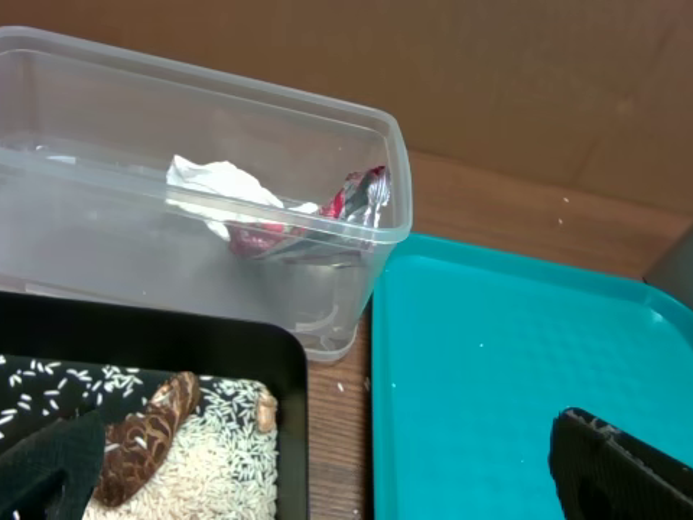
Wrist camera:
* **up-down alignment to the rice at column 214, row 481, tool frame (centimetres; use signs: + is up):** -12.3
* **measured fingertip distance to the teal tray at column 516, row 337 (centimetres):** 30.6
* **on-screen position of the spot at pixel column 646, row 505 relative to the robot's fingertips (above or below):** below
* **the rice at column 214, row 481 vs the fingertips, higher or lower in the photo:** lower
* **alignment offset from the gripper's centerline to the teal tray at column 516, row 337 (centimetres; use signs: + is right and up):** (14.5, -14.0)
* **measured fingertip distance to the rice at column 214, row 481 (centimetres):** 15.9
